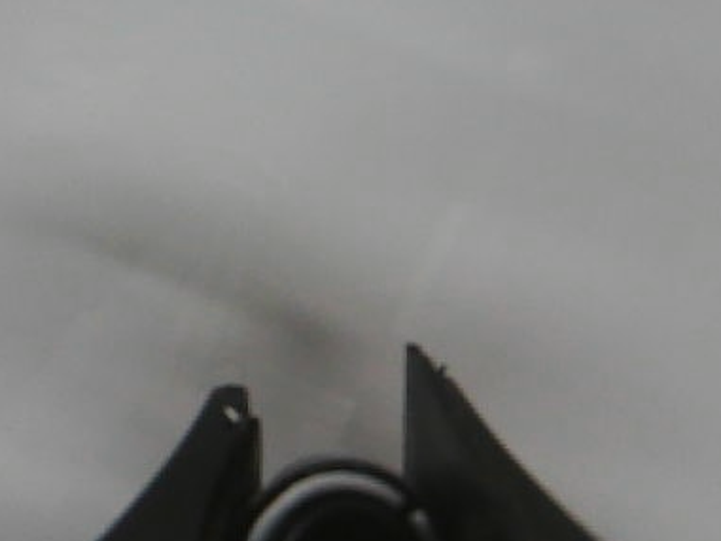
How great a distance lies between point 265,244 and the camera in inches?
6.94

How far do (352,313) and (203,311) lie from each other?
0.032m

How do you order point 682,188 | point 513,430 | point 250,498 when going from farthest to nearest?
1. point 513,430
2. point 682,188
3. point 250,498

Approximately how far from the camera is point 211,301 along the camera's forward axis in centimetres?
18.6

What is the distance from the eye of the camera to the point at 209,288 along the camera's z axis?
0.605ft

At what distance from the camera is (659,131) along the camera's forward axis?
0.156 meters

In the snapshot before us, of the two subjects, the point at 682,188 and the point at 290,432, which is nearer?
the point at 682,188

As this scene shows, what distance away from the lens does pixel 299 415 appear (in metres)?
0.193

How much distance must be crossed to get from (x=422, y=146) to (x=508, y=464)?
8.2 cm

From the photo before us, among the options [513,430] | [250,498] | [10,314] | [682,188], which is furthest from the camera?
[10,314]

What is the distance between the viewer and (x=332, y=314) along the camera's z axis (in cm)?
17.9

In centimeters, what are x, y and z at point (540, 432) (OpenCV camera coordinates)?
(3.3, 3.0, 17.8)

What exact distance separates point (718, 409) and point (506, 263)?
0.144ft

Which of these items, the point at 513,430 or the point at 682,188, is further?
the point at 513,430

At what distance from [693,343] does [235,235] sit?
0.084m

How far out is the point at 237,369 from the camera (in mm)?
192

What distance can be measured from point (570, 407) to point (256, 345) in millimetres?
61

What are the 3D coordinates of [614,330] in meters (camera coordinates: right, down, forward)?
(0.044, 0.010, 0.165)

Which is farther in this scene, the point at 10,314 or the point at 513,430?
the point at 10,314

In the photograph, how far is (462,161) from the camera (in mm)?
164

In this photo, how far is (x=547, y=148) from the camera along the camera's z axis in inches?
6.32

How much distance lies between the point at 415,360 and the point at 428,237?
41mm

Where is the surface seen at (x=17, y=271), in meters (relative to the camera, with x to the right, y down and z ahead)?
(-0.072, 0.000, 0.194)
